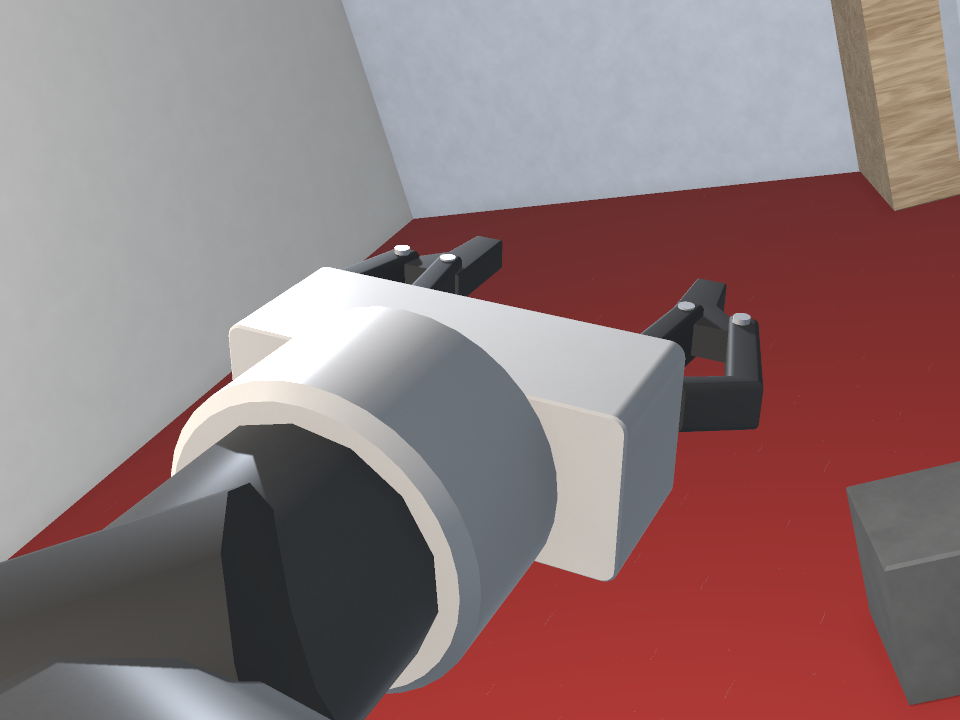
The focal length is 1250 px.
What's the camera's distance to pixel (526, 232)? Around 350.4 cm
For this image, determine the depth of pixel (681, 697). Around 167.4 cm
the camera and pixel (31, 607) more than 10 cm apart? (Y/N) Y
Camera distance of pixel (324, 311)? Around 29.6 cm
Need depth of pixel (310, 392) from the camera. Around 23.2 cm
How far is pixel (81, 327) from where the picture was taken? Around 279.4 cm
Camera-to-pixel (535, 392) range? Around 26.2 cm
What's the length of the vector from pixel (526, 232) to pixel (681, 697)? Around 200.5 cm
